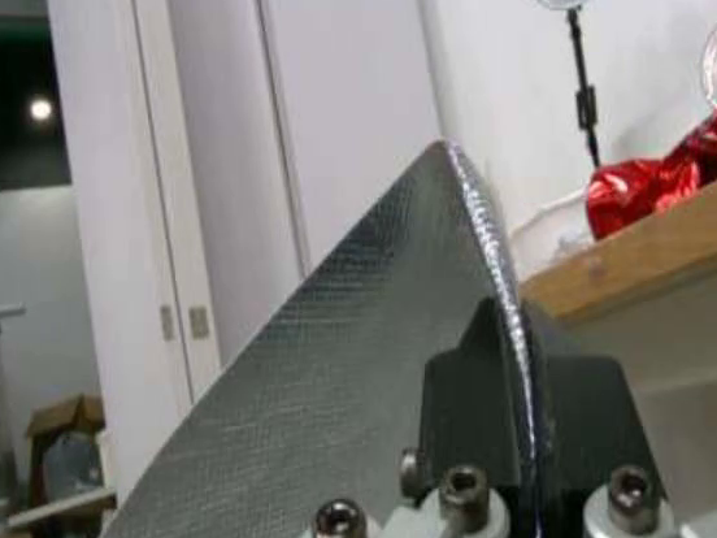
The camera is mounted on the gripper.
[request] Verify: the spot at [281, 182] has smaller depth from the camera than the spot at [604, 38]. Reply YES or NO.
[reply] NO
[request] What is the distance between the spot at [83, 151] and the spot at [281, 182], measured point to point?
[reply] Estimated: 43 cm.
[request] The spot at [347, 102] and the spot at [417, 124]: distance?
[reply] approx 18 cm
[request] Where along the depth axis is the spot at [83, 151], counting from the camera?
[reply] Depth: 150 cm.
[request] Along the viewing direction, how far away is the spot at [542, 247]?
[reply] The camera is 74 cm from the spot at [542, 247].
